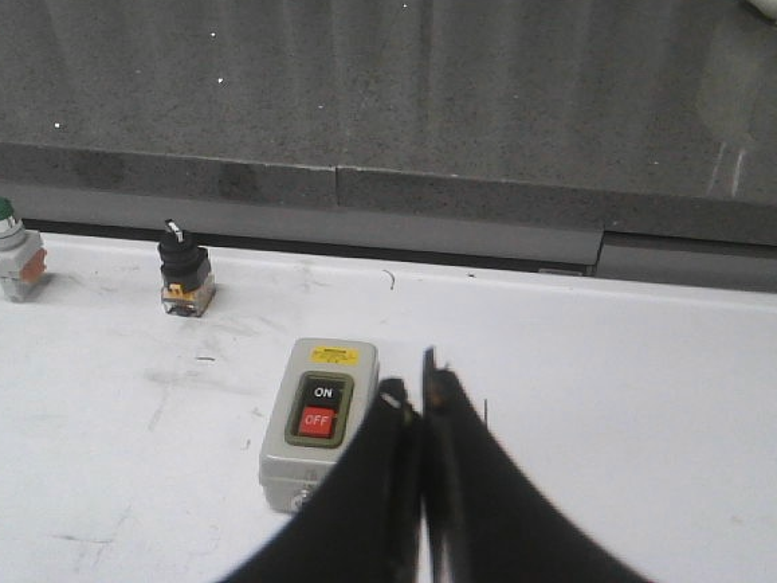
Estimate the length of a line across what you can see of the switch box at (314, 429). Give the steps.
Real size ~ 10.6 cm
Edges: (290, 511), (342, 340)
Size in the image = sqrt((342 - 290)**2 + (511 - 340)**2) = 179 px
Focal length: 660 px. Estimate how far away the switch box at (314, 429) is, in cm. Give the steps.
Distance from the camera = focal length * real size / size in the image = 660 * 10.6 / 179 = 39.1 cm
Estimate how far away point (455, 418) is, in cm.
9.3
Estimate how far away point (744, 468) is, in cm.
42.4
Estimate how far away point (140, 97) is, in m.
0.615
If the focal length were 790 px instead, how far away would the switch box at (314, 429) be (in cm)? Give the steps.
Distance from the camera = focal length * real size / size in the image = 790 * 10.6 / 179 = 46.8 cm
